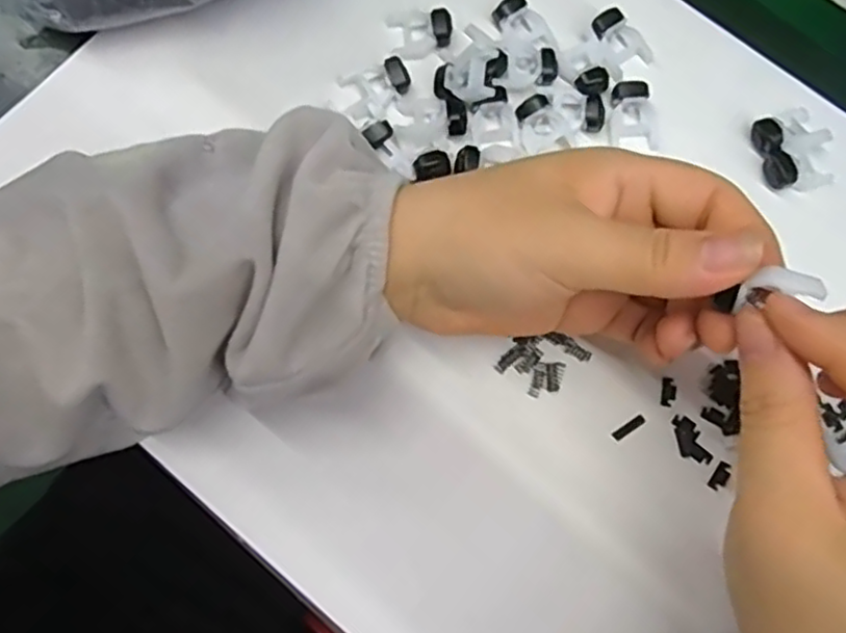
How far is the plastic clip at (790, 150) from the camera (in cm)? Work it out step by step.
Opposite edges: (749, 138), (832, 138)
Actual span ~ 3.7 cm
Span in the image = 832 - 749 = 83 px
Focal length ~ 700 px
Depth = focal length * actual span / span in the image = 700 * 3.7 / 83 = 31.2 cm
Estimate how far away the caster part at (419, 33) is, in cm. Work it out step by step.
Opposite edges: (385, 24), (453, 24)
Actual span ~ 3.1 cm
Span in the image = 453 - 385 = 68 px
Depth = focal length * actual span / span in the image = 700 * 3.1 / 68 = 31.9 cm
